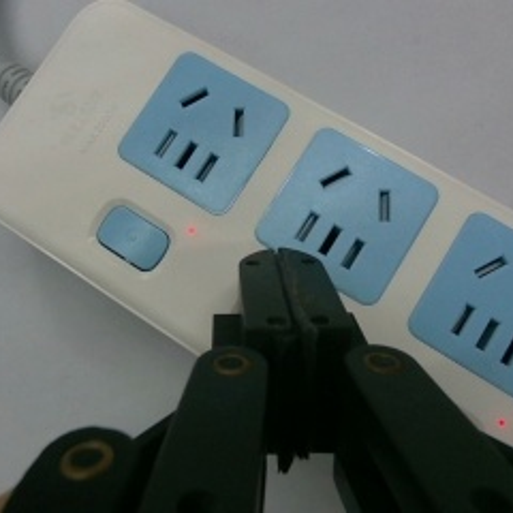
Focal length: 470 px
Checking: how far is the blue switch @ <137, 240> from the power strip @ <161, 165>, in meters? Round it.
0.02 meters
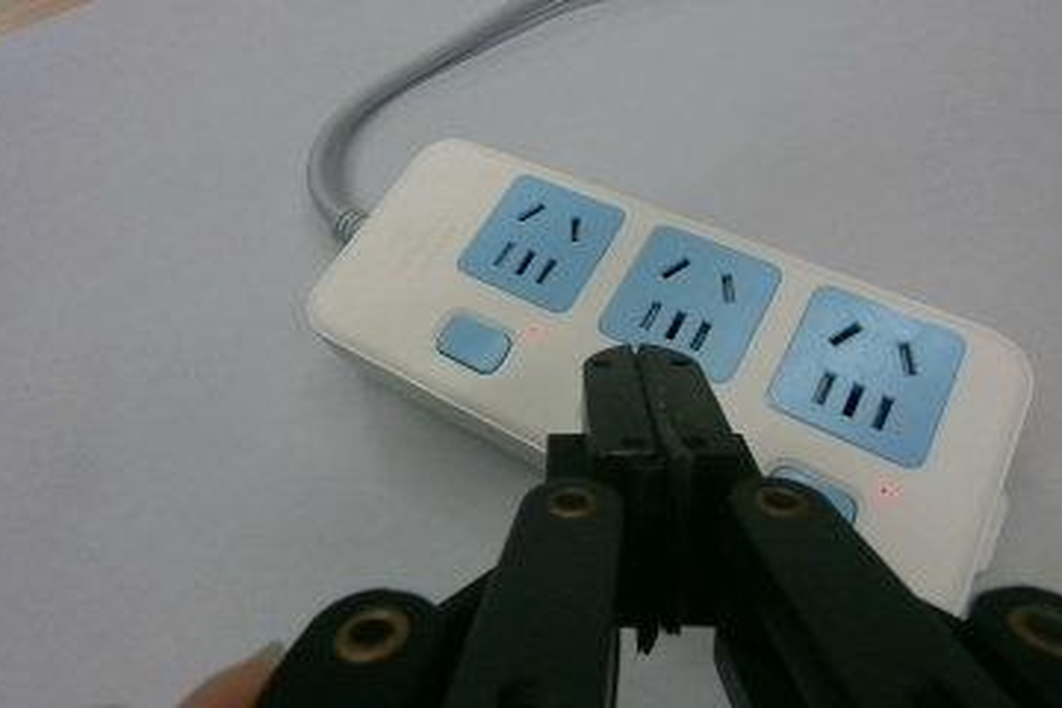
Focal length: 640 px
Checking: how far is the power strip @ <508, 269> from the blue switch @ <473, 343>, in meters? Round it.
0.02 meters
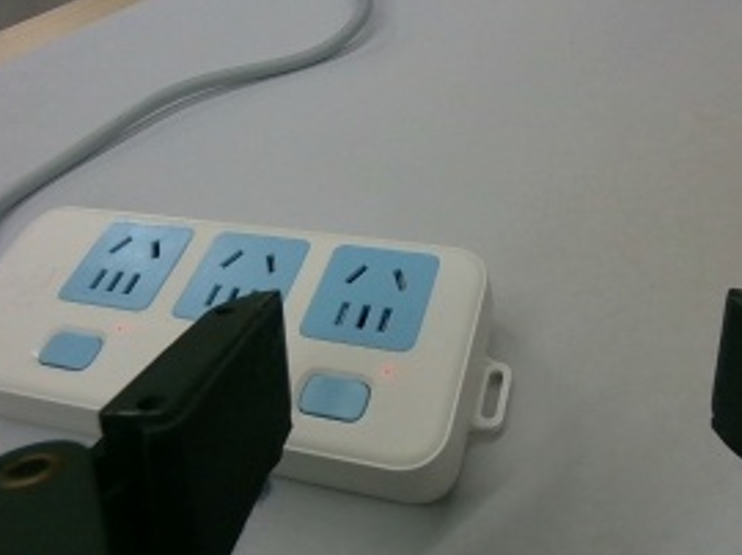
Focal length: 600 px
Checking: how far is the blue switch @ <336, 397> from the power strip @ <105, 278>, in meters? Round it.
0.09 meters
